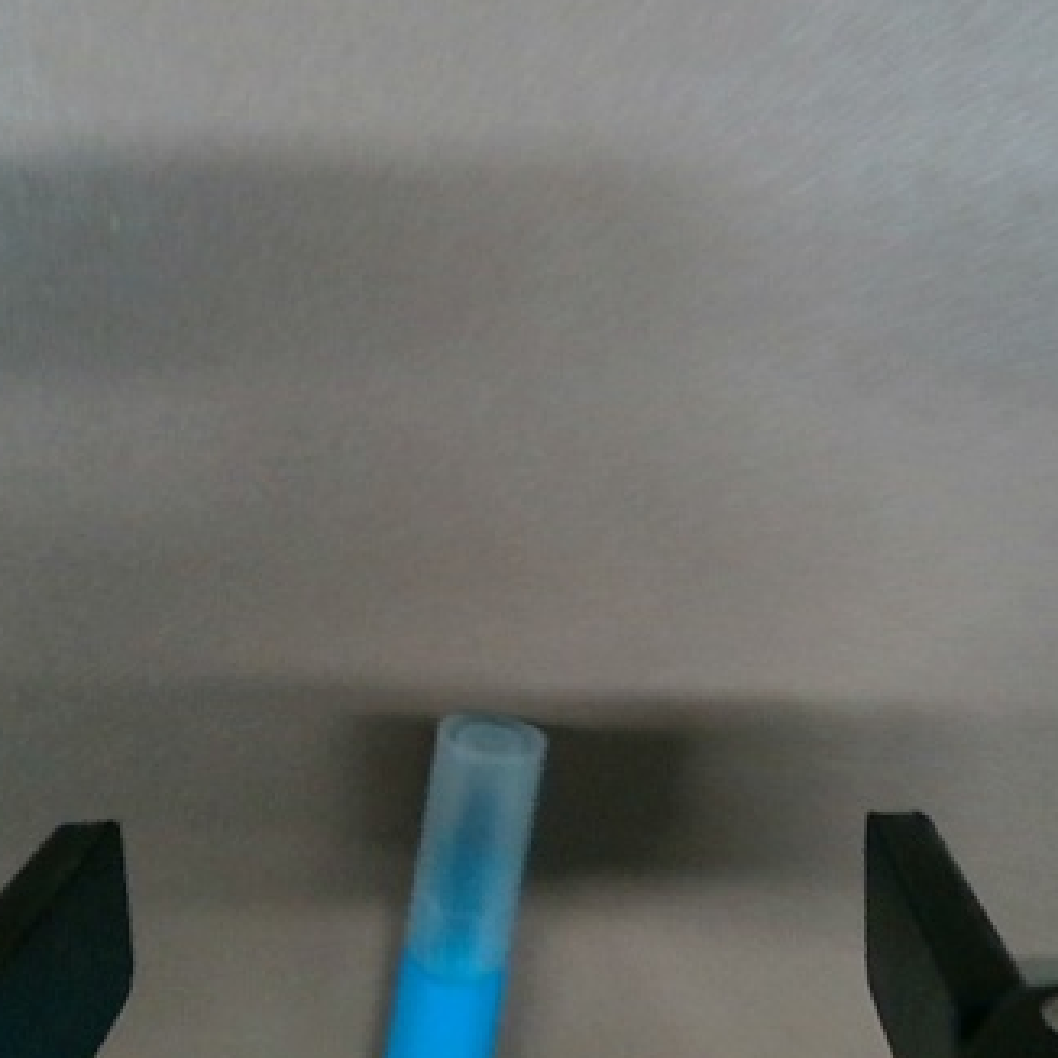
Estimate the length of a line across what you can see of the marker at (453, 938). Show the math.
Actual size ≈ 1.6 cm
Opposite edges: (405, 930), (514, 949)
Size in the image = √((514 − 405)² + (949 − 930)²) = 111 px
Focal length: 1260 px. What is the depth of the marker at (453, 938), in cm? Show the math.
Depth = focal length × actual size / size in the image = 1260 × 1.6 / 111 = 18.2 cm
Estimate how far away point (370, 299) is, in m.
0.17
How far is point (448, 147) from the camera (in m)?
0.17
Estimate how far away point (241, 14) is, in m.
0.17
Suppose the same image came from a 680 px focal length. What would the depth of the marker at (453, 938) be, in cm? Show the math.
Depth = focal length × actual size / size in the image = 680 × 1.6 / 111 = 9.8 cm
